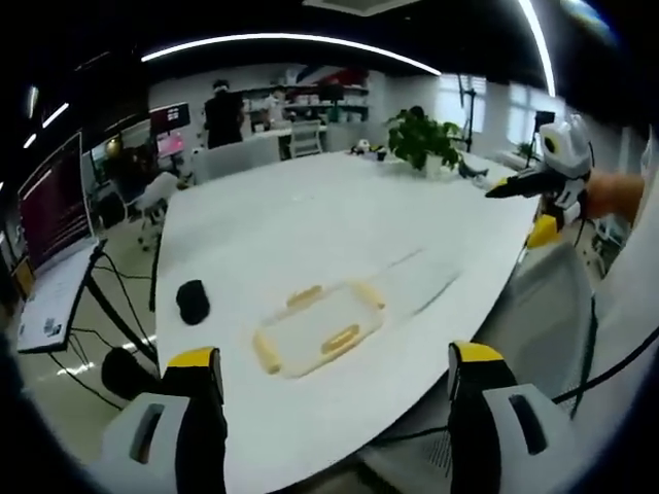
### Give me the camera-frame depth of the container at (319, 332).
0.305 m

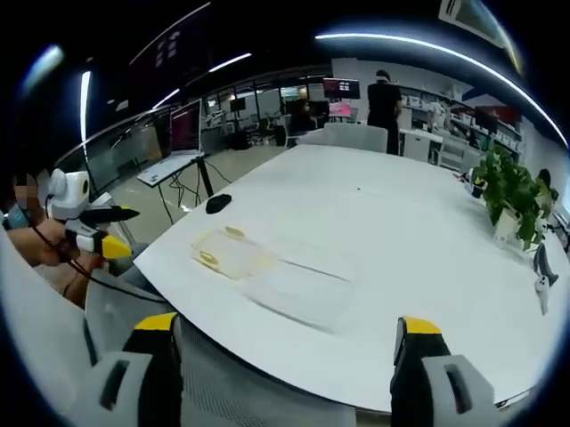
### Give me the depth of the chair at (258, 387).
0.204 m

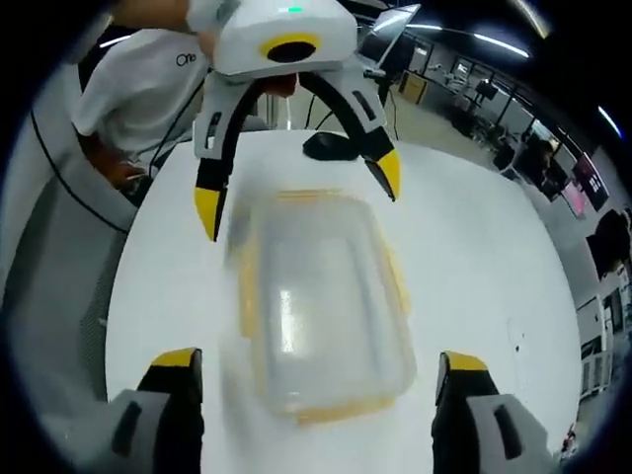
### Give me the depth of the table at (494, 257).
0.279 m

